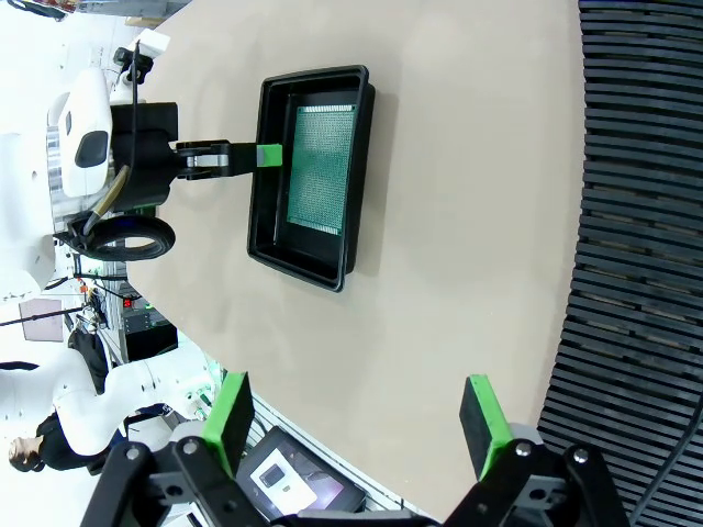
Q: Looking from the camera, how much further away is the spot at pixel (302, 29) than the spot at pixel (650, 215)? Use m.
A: approximately 0.189 meters
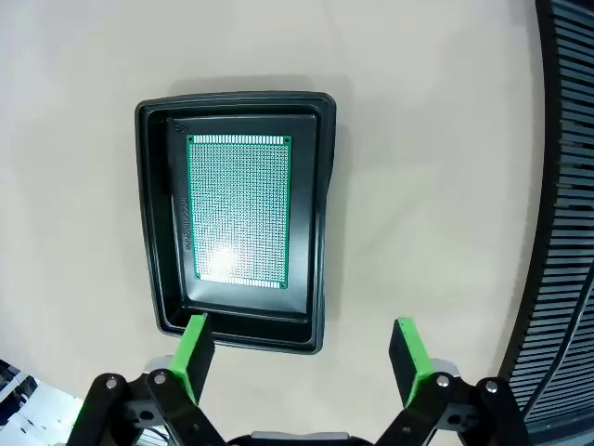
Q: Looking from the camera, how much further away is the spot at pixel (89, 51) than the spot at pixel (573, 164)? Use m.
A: approximately 0.042 meters
